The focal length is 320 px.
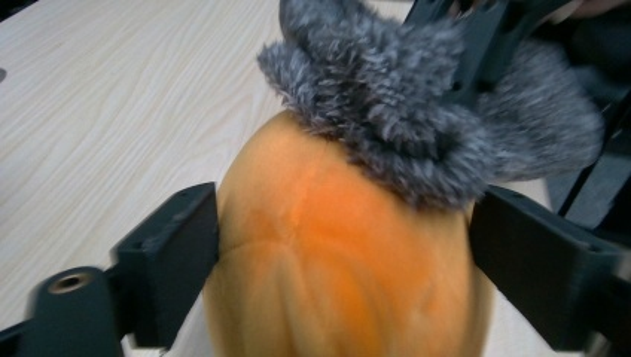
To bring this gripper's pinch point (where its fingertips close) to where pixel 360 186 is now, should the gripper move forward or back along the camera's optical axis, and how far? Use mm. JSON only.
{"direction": "back", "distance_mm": 22}

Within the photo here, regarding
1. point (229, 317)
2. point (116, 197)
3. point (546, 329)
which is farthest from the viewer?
point (116, 197)

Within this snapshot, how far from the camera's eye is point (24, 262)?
0.200 metres

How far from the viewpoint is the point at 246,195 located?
3.71 inches

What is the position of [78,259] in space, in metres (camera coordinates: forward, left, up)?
(0.199, 0.147, -0.050)

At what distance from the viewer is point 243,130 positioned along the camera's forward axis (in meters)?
0.263

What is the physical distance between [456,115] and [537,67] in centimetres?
6.1

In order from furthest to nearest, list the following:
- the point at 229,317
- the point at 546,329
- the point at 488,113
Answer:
the point at 488,113 → the point at 229,317 → the point at 546,329

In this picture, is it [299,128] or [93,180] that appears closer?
[299,128]

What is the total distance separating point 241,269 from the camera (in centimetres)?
8.9

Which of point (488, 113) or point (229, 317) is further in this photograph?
point (488, 113)

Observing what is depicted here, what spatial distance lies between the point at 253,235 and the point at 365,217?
0.101 feet

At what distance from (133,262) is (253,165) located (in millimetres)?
43

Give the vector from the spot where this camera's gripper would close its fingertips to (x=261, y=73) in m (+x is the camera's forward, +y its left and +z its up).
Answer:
(0.196, 0.062, 0.108)

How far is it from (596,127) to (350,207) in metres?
0.118

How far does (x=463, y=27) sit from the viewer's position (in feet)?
0.315

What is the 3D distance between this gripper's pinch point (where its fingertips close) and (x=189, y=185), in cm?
15.4

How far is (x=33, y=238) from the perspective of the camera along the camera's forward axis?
0.210 meters

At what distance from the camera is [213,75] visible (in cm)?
31.2

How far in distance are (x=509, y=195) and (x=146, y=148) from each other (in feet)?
0.834

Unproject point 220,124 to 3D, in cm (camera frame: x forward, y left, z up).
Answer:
(26.9, 7.9, 4.5)

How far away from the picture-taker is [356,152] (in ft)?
0.327

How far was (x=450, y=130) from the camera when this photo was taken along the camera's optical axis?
0.087 meters

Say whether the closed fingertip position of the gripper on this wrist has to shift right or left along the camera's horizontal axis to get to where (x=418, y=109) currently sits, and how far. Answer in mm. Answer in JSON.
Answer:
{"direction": "right", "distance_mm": 18}

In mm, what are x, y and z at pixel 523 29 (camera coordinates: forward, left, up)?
(99, -64, 46)

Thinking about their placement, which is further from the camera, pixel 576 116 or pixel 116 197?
pixel 116 197

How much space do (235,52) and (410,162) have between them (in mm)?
297
